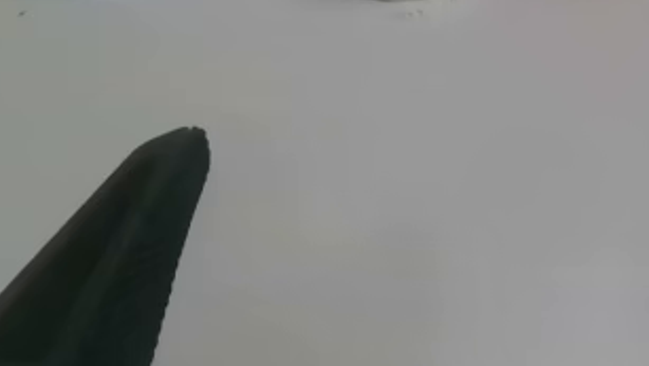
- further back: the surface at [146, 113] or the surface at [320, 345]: surface at [146, 113]
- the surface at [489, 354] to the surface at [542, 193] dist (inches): 4
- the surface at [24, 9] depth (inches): 18
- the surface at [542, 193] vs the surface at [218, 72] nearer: surface at [542, 193]
